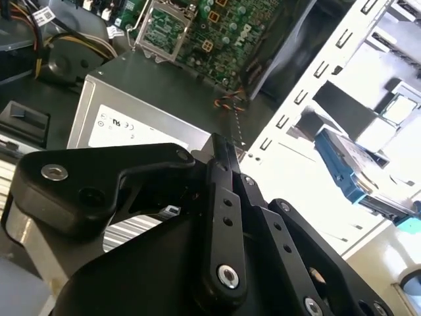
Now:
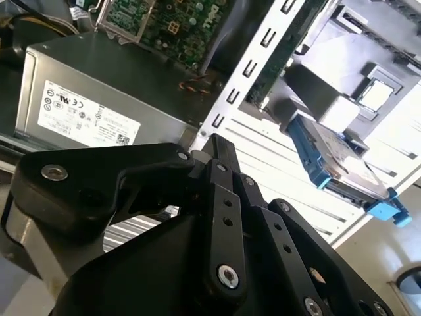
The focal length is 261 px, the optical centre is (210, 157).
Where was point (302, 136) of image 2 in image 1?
[331, 151]
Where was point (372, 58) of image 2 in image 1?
[397, 74]
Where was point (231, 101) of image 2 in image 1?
[280, 126]
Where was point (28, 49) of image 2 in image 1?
[87, 76]
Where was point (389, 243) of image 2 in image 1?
[395, 247]
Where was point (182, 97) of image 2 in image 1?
[218, 114]
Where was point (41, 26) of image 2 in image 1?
[78, 44]
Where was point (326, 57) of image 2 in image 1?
[352, 73]
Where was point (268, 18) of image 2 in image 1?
[322, 52]
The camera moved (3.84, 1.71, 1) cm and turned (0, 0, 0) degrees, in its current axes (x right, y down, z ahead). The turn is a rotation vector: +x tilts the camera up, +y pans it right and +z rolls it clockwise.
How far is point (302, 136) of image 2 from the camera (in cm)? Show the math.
Match in image 1: (331, 151)
Lens distortion: small
Corrected for the turn = (331, 151) rotated by (0, 0, 0) degrees = (331, 151)
Disparity in x = 331 − 302 = 29 px
Pixels from centre = 331 − 210 = 121 px
Depth = (focal length × move right − pixels from centre × move ahead) / disparity = (261 × 3.84 − 121 × 1) / 29 = (1002.24 − 121) / 29 = 881.24 / 29 = 30.4 cm
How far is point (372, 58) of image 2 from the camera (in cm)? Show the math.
Match in image 1: (397, 74)
Lens distortion: small
Corrected for the turn = (397, 74) rotated by (0, 0, 0) degrees = (397, 74)
Disparity in x = 397 − 372 = 25 px
Pixels from centre = 397 − 210 = 187 px
Depth = (focal length × move right − pixels from centre × move ahead) / disparity = (261 × 3.84 − 187 × 1) / 25 = (1002.24 − 187) / 25 = 815.24 / 25 = 32.6 cm
